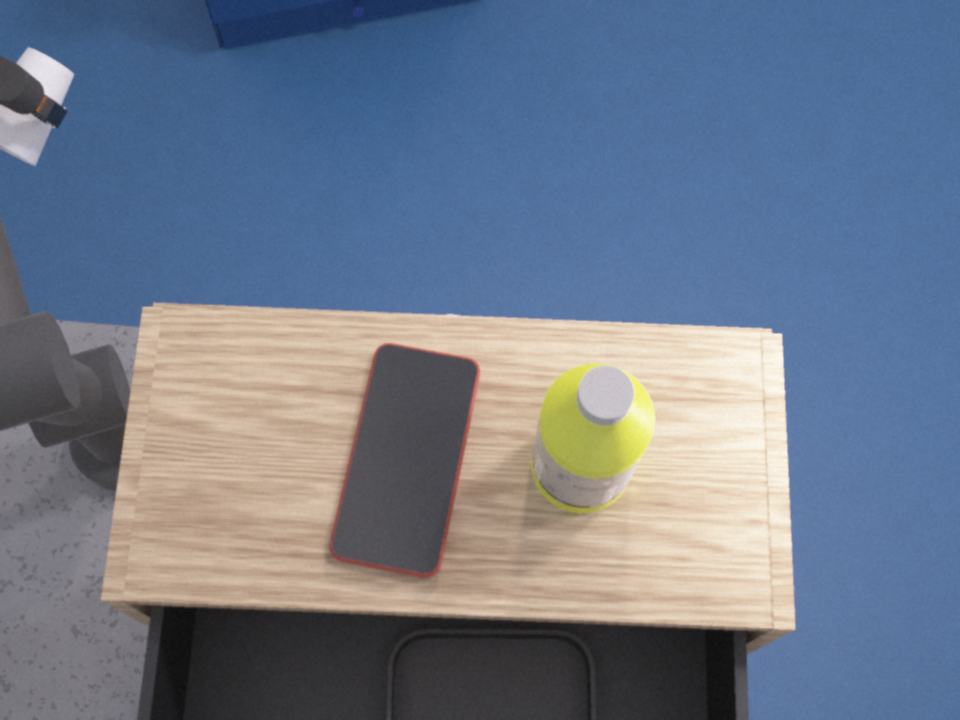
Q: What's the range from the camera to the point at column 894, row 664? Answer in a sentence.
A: Seen from the camera, the point at column 894, row 664 lies at a depth of 87.0 inches.
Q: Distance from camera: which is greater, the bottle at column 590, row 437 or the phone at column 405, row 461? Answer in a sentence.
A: Ranking the bottle at column 590, row 437 and the phone at column 405, row 461 by depth, the farther comes out as the phone.
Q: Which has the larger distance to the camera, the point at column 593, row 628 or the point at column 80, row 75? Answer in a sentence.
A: Of the point at column 593, row 628 and the point at column 80, row 75, the more distant from the viewpoint is the point at column 80, row 75.
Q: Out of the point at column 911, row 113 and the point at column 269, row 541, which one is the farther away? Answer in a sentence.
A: From the camera's viewpoint, the farther of the point at column 911, row 113 and the point at column 269, row 541 is the point at column 911, row 113.
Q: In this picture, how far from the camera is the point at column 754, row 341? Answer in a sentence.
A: Seen from the camera, the point at column 754, row 341 lies at a depth of 32.8 inches.
